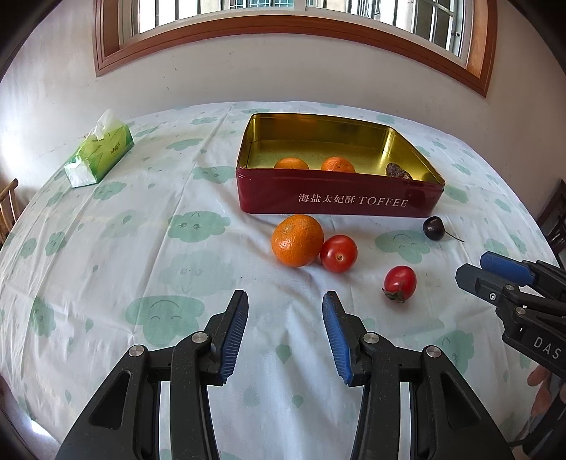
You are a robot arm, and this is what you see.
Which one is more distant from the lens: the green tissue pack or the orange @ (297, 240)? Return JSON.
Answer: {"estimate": "green tissue pack"}
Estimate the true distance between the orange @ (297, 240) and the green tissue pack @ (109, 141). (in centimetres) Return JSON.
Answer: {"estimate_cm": 39.4}
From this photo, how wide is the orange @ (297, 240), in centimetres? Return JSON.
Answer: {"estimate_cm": 3.8}
